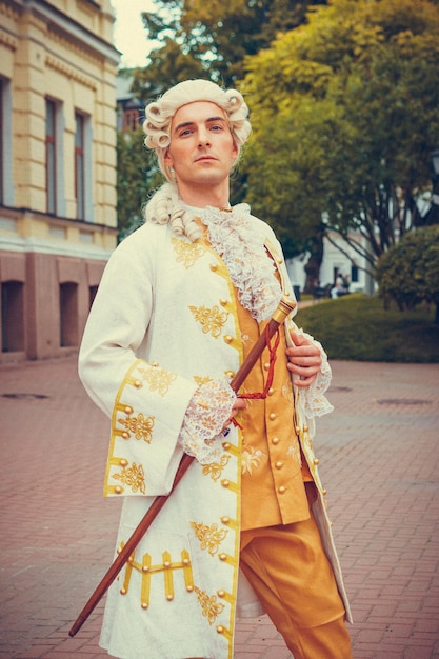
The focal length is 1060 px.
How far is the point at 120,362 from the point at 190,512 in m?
0.49

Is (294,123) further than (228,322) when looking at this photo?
Yes

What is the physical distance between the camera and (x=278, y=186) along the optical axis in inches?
1166

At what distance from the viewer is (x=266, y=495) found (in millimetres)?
3209

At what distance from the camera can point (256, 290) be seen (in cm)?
327

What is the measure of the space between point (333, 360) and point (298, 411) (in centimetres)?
2007

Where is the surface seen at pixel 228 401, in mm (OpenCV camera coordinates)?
(28, 210, 3086)

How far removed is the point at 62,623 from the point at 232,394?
2340 millimetres

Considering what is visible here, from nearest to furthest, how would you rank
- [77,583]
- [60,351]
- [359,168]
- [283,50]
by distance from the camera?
[77,583] < [60,351] < [359,168] < [283,50]

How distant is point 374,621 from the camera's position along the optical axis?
493cm

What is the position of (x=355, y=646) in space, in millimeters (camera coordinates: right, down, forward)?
(586, 1370, 4582)

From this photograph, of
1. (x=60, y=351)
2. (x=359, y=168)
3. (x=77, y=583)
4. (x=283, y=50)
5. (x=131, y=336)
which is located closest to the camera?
(x=131, y=336)

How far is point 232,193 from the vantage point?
39750 millimetres

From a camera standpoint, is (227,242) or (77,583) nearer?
(227,242)

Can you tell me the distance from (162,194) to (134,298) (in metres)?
0.43

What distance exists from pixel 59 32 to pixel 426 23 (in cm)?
1371

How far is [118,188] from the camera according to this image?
3831 centimetres

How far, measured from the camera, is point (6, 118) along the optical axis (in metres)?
20.6

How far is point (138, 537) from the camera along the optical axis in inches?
120

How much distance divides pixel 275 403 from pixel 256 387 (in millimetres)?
76

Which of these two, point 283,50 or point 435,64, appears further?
point 283,50

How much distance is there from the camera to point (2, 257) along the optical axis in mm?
19438

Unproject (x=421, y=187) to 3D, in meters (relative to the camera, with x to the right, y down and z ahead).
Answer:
(5.32, -3.73, 27.97)
